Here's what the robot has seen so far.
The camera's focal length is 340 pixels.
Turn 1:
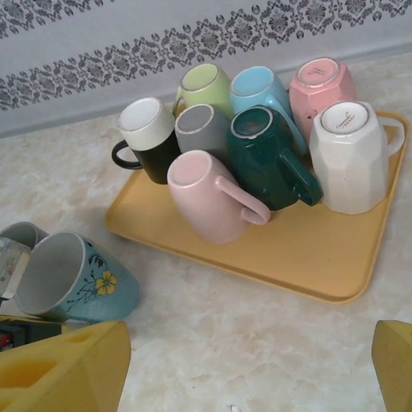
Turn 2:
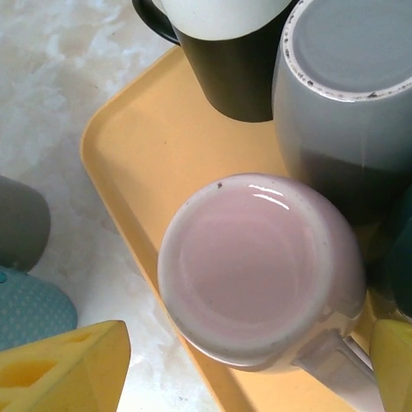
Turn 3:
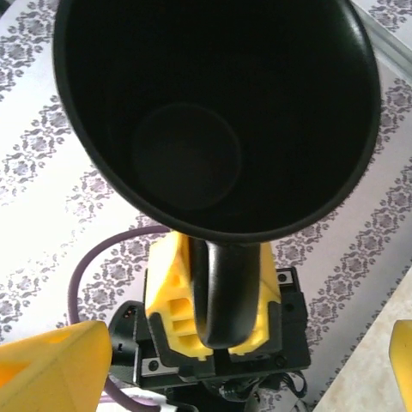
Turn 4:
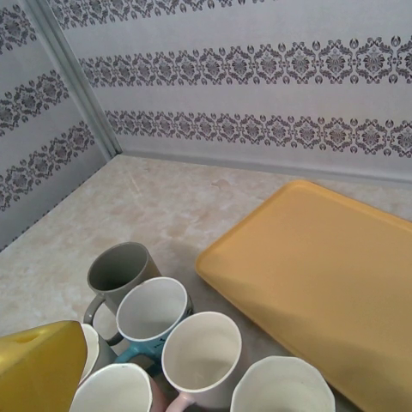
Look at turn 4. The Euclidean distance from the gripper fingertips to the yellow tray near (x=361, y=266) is 422 mm.
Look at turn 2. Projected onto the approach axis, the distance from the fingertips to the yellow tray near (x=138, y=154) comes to 166 mm.
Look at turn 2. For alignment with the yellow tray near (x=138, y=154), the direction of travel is left.
